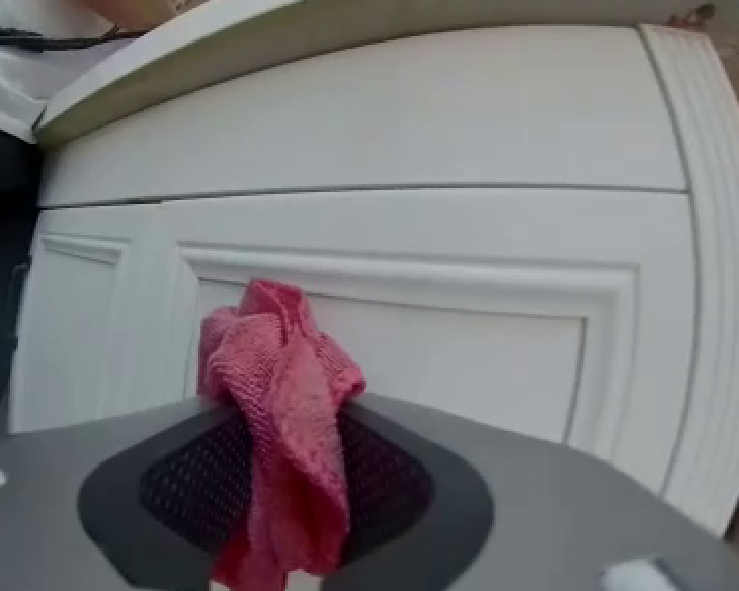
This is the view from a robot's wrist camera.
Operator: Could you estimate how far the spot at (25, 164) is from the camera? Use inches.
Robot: 8.1
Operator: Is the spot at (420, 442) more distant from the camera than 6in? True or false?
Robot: false
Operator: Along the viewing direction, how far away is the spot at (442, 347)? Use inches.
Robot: 5.5
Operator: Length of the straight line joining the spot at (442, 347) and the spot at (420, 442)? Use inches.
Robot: 2.5
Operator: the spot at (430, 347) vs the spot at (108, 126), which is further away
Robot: spot at (108, 126)
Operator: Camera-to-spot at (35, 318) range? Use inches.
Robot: 9.5
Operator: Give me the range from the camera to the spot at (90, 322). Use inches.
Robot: 8.3
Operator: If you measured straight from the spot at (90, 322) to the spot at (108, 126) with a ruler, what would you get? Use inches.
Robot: 8.7
